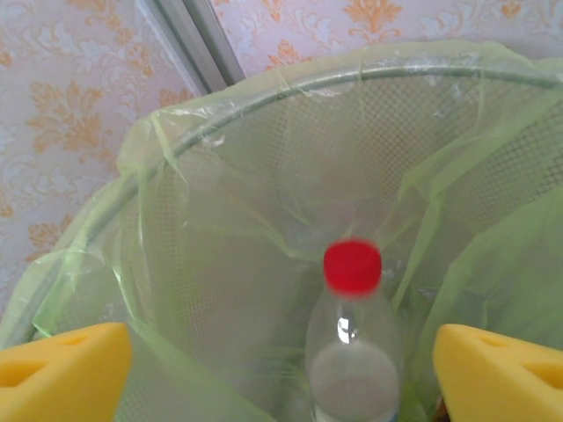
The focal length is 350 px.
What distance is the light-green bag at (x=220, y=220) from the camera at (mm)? Close to 219 mm.
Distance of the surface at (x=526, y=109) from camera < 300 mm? Yes.
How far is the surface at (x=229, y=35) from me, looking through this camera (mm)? About 282 mm.
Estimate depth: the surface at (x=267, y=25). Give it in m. The camera is 0.252 m from the surface at (x=267, y=25).
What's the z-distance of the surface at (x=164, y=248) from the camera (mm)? 197 mm, roughly.
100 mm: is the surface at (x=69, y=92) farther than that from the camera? Yes.
